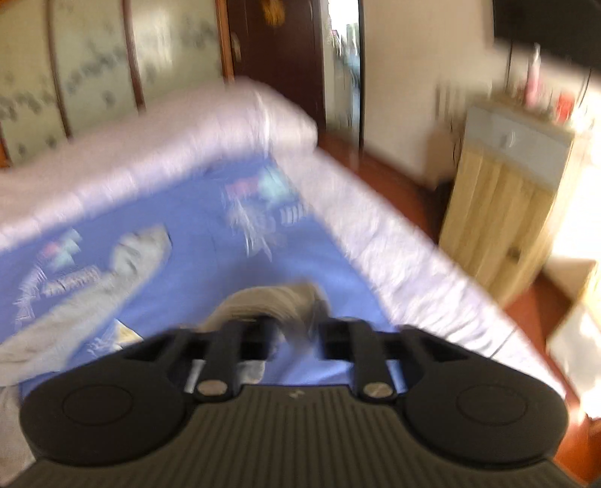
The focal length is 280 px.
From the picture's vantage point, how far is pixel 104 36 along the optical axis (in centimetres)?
126.7

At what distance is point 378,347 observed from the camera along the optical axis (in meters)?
0.074

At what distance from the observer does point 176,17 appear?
4.695ft

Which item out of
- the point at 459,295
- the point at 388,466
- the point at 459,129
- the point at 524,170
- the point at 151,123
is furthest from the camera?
the point at 459,129

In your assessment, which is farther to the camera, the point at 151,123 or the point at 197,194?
the point at 151,123

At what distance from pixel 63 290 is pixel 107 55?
198.9cm

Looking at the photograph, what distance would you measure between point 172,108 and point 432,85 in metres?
1.344

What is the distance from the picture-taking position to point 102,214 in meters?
0.645

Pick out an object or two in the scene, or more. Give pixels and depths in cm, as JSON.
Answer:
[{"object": "wooden cabinet", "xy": [515, 202], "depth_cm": 67.3}, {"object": "pale quilt", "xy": [169, 149], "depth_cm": 75.2}]

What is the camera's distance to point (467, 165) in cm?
83.4

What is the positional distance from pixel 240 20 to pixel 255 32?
17.4 cm

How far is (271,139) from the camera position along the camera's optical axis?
86.6 cm

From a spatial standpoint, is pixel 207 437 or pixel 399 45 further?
pixel 399 45

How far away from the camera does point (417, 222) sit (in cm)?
132.6

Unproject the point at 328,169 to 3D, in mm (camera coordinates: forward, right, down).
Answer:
(724, 88, -182)

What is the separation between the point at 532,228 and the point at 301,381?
0.834 meters

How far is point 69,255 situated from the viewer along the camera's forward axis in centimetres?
51.6

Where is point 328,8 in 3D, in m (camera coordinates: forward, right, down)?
(1.877, 0.294, -2.097)
